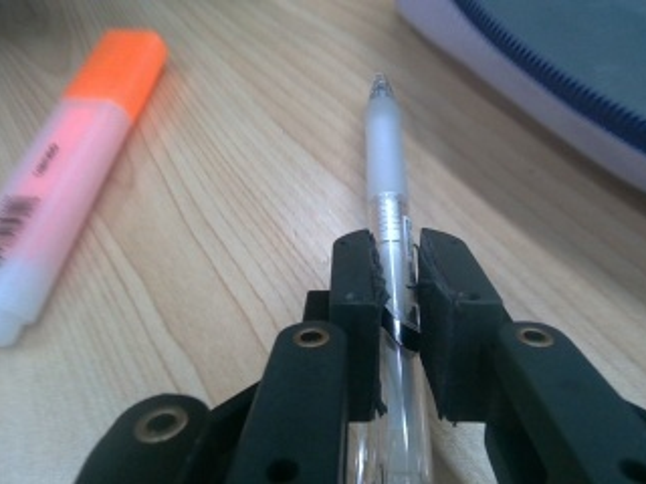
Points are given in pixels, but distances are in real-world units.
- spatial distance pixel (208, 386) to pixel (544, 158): 5 inches
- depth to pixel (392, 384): 3 inches
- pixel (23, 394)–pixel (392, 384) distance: 4 inches
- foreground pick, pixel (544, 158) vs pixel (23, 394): Pixel (23, 394)
